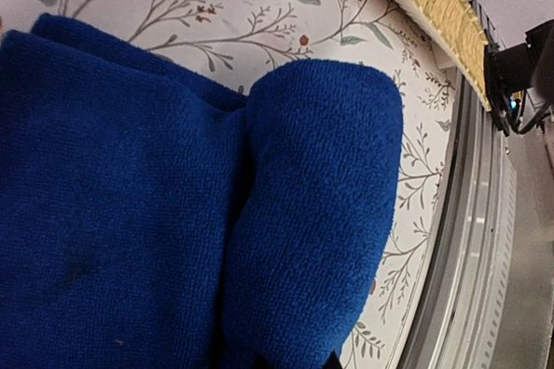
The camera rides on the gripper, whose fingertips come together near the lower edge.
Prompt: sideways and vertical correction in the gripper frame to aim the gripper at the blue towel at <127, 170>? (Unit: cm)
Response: left: 5.2 and up: 5.8

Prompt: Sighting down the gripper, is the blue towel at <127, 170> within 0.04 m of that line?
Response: no

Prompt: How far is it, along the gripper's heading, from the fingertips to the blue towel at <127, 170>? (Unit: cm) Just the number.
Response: 2.1

